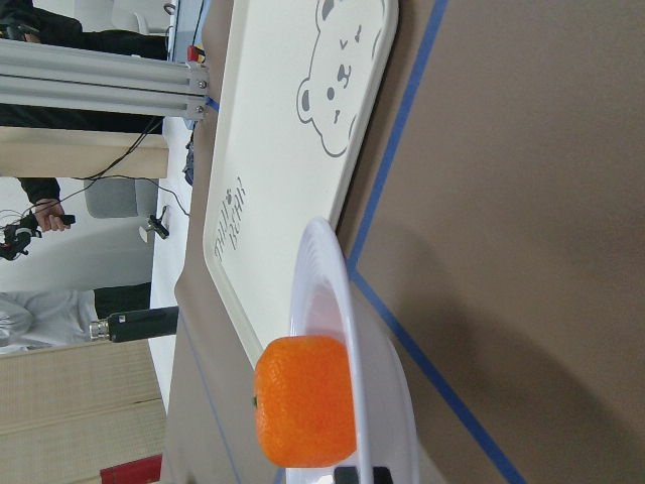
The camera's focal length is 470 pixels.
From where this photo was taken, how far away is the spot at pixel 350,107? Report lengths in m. 0.325
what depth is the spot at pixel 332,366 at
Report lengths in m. 0.192
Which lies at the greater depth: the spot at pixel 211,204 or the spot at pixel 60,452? spot at pixel 60,452
